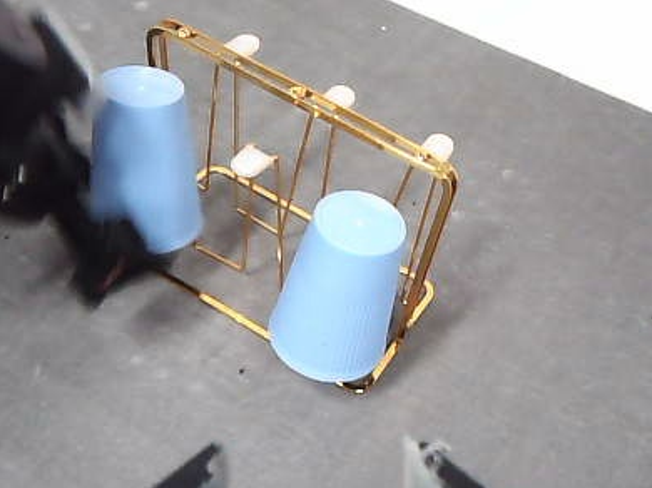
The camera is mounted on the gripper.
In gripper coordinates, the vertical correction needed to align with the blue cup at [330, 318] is 95 millimetres down.
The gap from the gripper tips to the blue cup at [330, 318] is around 326 millimetres.
